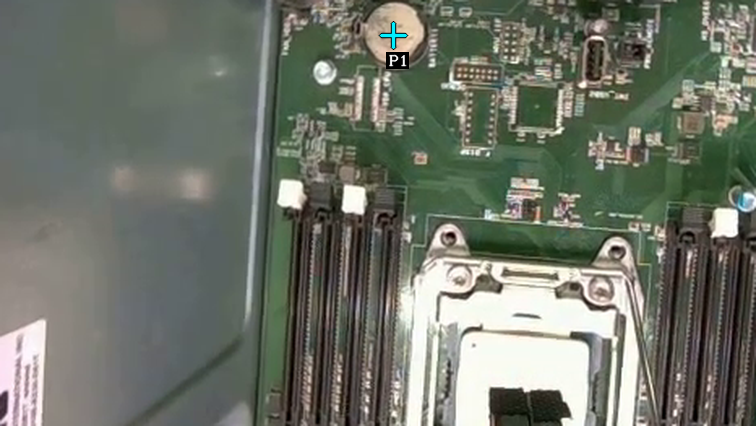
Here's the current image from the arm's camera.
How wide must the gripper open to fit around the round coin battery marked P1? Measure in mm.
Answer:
20 mm
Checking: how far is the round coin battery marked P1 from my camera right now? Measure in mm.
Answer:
210 mm
